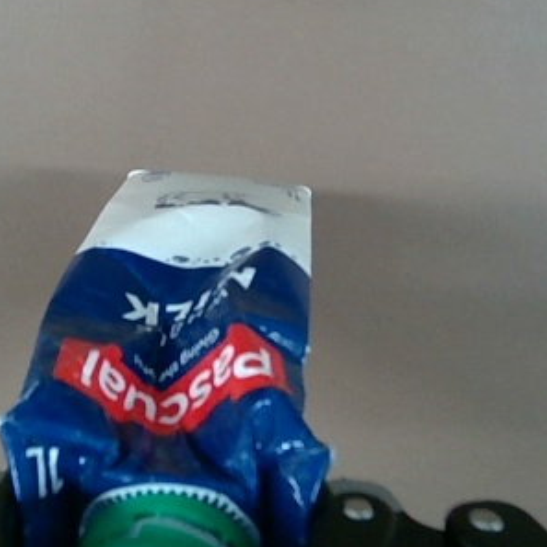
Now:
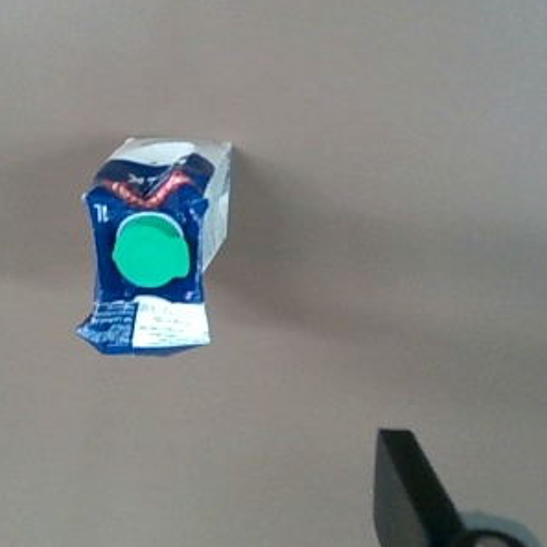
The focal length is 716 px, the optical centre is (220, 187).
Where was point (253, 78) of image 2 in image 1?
[260, 106]
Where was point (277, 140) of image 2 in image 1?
[295, 179]
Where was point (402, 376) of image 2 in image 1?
[467, 442]
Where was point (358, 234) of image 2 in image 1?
[402, 281]
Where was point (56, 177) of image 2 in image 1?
[29, 249]
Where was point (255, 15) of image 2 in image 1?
[255, 30]
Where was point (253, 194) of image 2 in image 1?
hidden
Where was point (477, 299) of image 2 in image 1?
out of view
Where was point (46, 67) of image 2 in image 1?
[5, 116]
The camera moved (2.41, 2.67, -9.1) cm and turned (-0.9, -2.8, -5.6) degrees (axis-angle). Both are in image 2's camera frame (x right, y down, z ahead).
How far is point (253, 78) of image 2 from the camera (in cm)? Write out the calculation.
Match in image 1: (260, 106)
Lens distortion: small
Corrected for the turn = (260, 106) rotated by (0.9, 2.8, 5.6) degrees = (304, 100)
Disparity in x = 304 - 253 = 51 px
Pixels from centre = 304 - 220 = 84 px
Depth = (focal length × move right - pixels from centre × move ahead) / disparity = (716 × 2.41 - 84 × (-9.1)) / 51 = (1725.56 - (-764.4)) / 51 = 2489.96 / 51 = 48.8 cm
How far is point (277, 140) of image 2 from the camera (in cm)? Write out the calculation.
Match in image 1: (295, 179)
Lens distortion: small
Corrected for the turn = (295, 179) rotated by (0.9, 2.8, 5.6) degrees = (332, 177)
Disparity in x = 332 - 277 = 55 px
Pixels from centre = 332 - 220 = 112 px
Depth = (focal length × move right - pixels from centre × move ahead) / disparity = (716 × 2.41 - 112 × (-9.1)) / 55 = (1725.56 - (-1019.2)) / 55 = 2744.76 / 55 = 49.9 cm
